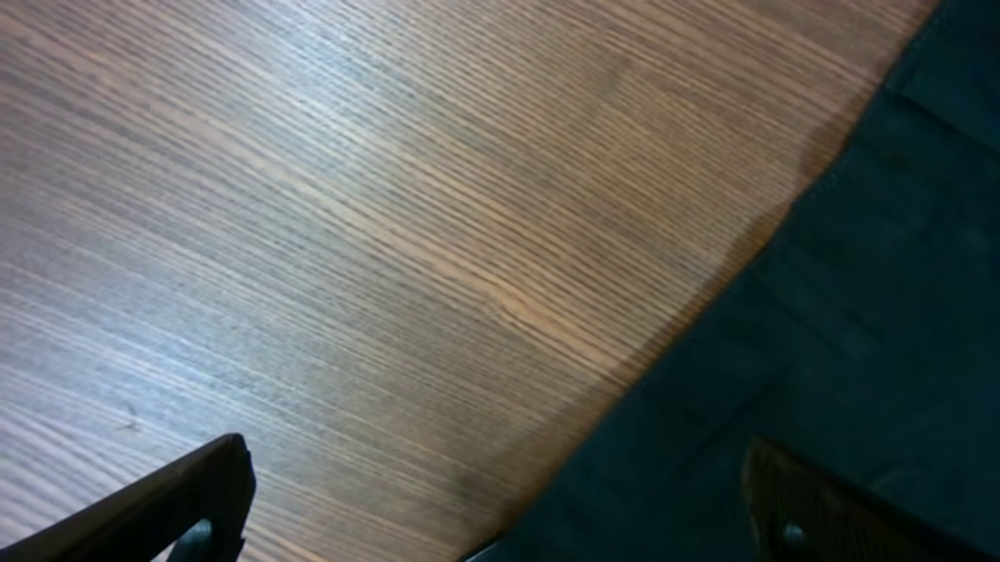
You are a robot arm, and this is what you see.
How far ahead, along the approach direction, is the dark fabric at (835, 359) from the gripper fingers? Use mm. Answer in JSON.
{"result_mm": 88}
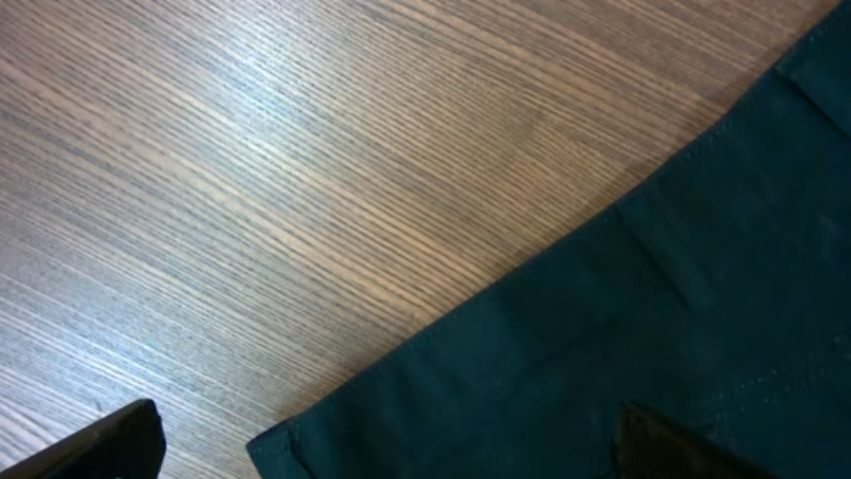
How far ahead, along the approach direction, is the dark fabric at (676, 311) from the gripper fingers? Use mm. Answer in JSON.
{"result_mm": 88}
